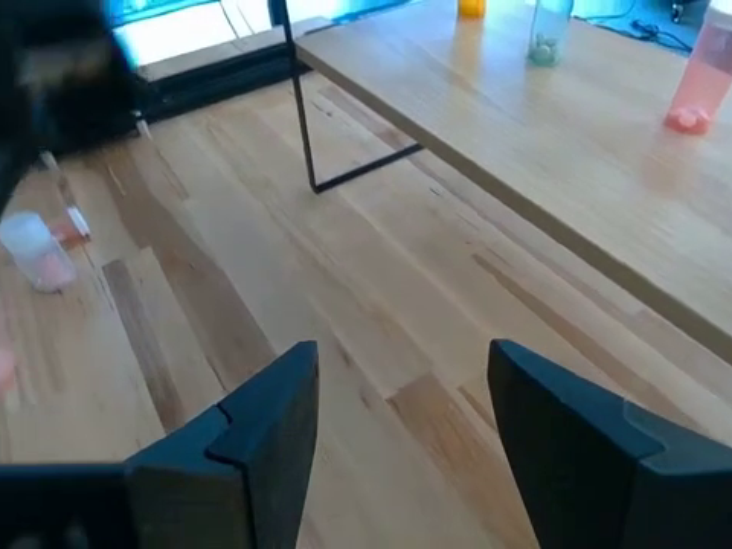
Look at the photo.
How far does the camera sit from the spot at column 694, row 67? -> 254 mm
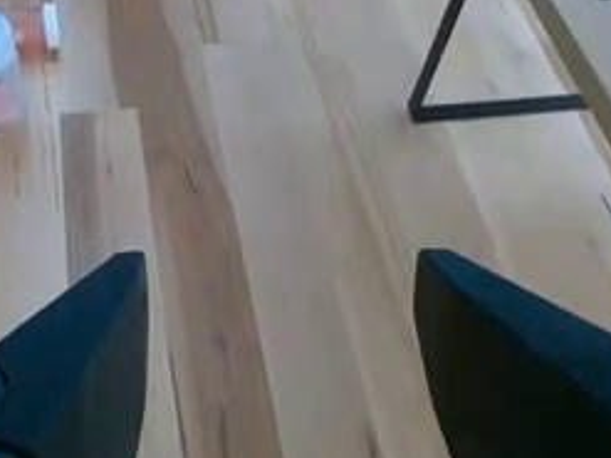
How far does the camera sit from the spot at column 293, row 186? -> 441 mm
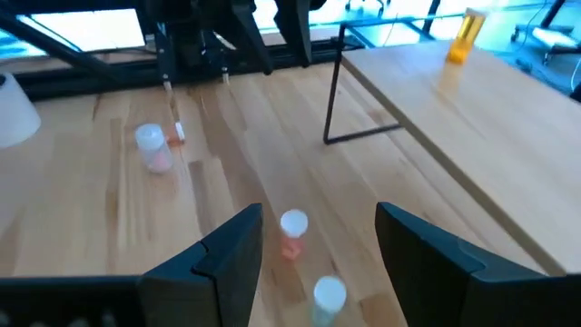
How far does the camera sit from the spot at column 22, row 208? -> 346 mm
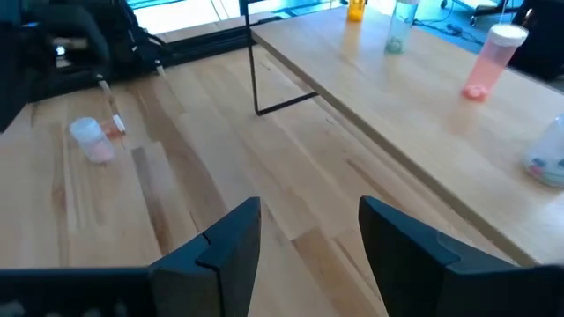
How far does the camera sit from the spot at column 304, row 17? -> 411 mm
